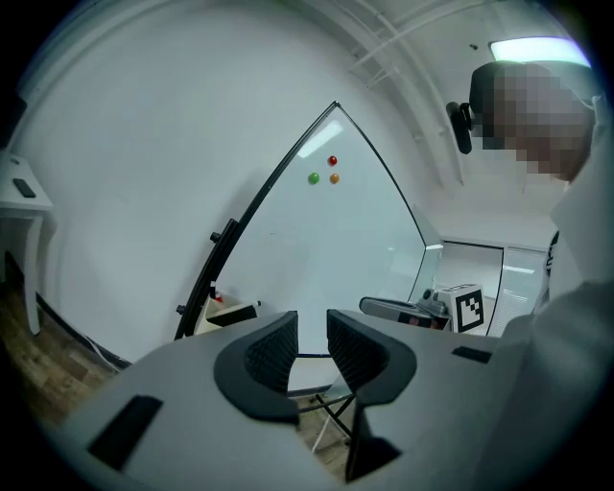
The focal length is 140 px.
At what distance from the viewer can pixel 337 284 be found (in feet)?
1.65

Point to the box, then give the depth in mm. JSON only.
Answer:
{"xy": [222, 310], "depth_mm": 260}

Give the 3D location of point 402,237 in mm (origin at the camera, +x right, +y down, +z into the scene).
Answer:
(534, -34, 737)

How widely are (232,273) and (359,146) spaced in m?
0.62

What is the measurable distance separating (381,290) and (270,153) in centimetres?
75.2

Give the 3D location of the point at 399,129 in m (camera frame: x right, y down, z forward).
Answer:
(1.178, -1.468, 1.396)

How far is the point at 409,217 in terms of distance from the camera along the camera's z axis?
76.7cm

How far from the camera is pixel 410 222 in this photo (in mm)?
777

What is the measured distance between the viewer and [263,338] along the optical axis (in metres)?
0.07

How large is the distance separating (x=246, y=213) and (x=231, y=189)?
67mm

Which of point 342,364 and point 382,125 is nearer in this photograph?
point 342,364

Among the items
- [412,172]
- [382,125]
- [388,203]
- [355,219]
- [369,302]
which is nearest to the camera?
[369,302]

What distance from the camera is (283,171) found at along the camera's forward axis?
358mm

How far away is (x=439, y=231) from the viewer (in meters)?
1.81

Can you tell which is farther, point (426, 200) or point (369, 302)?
point (426, 200)

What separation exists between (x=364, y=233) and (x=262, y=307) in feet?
1.46

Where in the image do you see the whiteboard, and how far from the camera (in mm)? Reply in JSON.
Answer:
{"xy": [336, 240], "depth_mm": 476}

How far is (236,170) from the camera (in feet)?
0.99

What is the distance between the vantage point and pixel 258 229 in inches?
13.58
